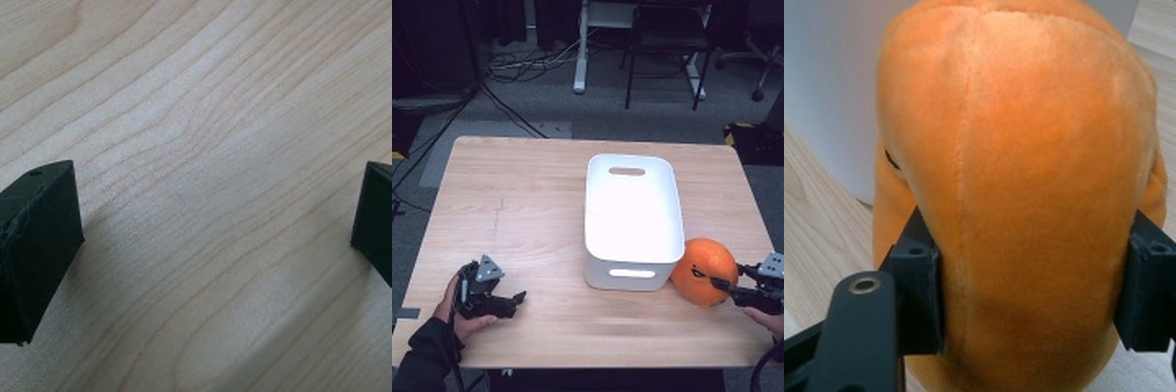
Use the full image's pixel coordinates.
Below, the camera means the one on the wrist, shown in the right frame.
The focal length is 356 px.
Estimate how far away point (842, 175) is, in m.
0.191
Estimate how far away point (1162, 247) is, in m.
0.074
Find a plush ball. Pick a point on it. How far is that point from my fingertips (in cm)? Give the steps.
Where the fingertips would meet: at (1020, 223), depth ~ 11.2 cm
Plush ball: at (1018, 188), depth ~ 6.6 cm
Forward = object depth - fingertip depth = 6.6 - 11.2 = -4.6 cm
Right of the fingertips ~ -0.4 cm
Down from the fingertips ~ -1.0 cm
Total distance = sqrt(forward**2 + right**2 + down**2) = sqrt((-4.6)**2 + (-0.4)**2 + (-1.0)**2) = 4.7 cm
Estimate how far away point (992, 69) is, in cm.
6.5
